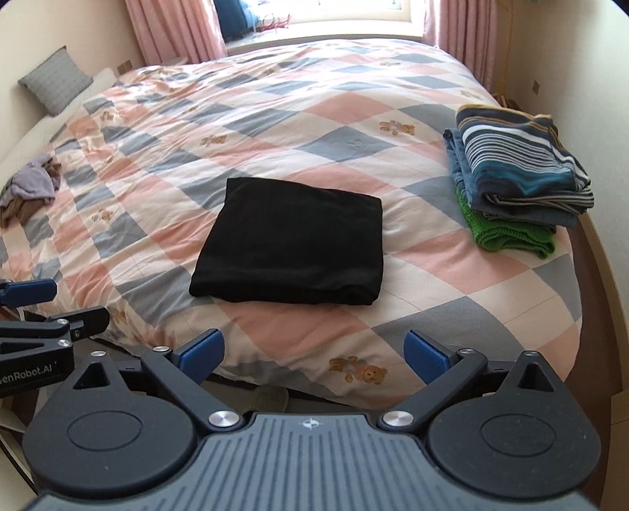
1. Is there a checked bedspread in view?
Yes.
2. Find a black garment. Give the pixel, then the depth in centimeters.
x=295, y=244, 43 centimetres
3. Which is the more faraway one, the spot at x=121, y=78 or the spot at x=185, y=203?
spot at x=121, y=78
